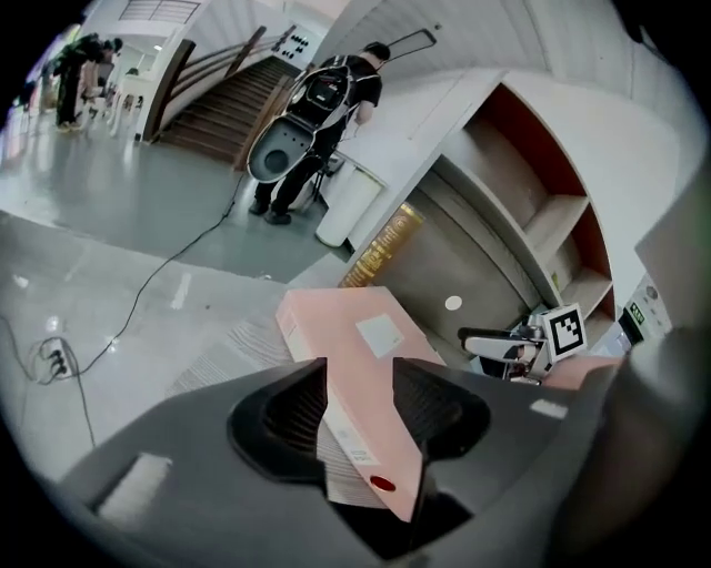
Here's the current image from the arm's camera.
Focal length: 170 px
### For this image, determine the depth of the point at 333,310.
21.3cm.

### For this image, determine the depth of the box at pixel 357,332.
20.7cm.

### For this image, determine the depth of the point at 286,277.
102.6cm.

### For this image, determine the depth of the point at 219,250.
82.0cm.

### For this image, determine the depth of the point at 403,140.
131.8cm.

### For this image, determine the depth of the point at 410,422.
7.1cm.

